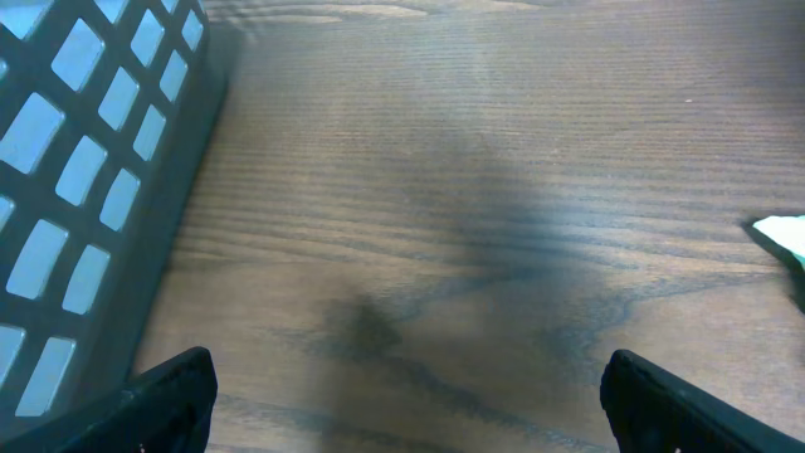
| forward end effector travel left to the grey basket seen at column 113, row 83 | 101 mm. |
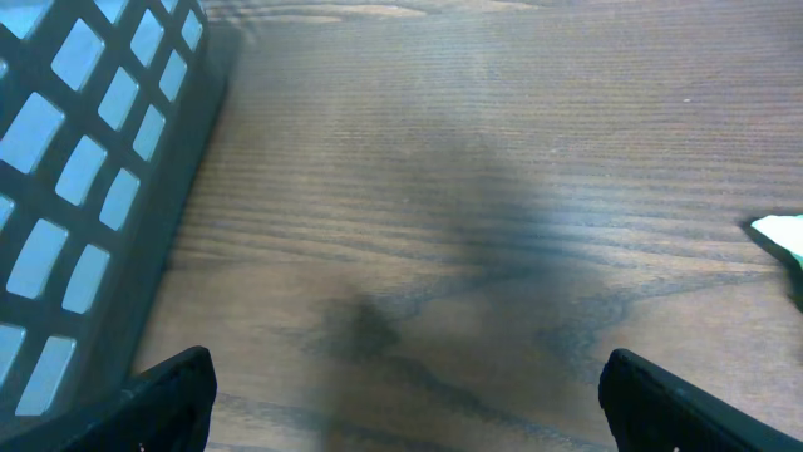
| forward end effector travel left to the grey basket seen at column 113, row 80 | 101 mm. |
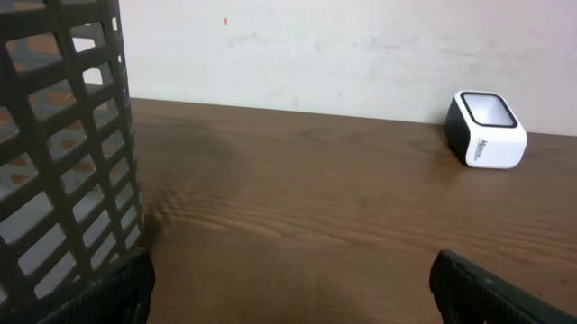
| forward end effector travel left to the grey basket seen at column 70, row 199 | 62 mm. |
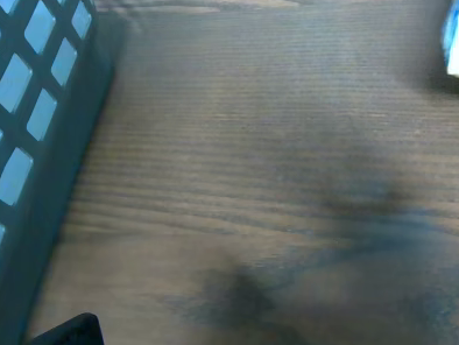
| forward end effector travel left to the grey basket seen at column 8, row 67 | 101 mm. |
